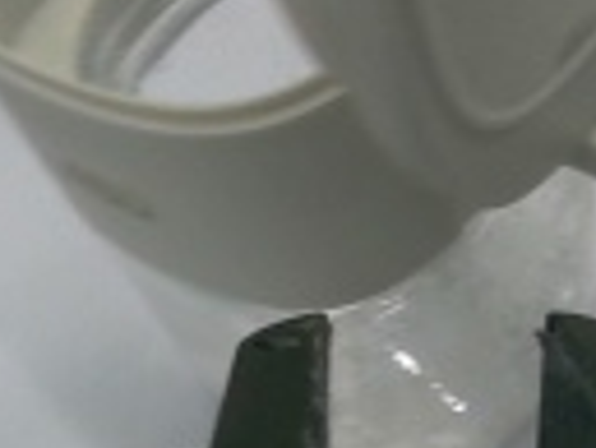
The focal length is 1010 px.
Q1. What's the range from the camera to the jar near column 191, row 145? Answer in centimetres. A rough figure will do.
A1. 11 centimetres

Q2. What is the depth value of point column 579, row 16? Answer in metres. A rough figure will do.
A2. 0.10 metres

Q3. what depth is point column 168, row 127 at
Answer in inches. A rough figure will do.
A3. 4 inches

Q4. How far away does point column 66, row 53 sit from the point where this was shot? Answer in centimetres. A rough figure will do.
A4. 15 centimetres

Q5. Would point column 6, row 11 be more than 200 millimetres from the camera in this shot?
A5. no

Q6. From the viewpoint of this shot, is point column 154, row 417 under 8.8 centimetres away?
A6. no

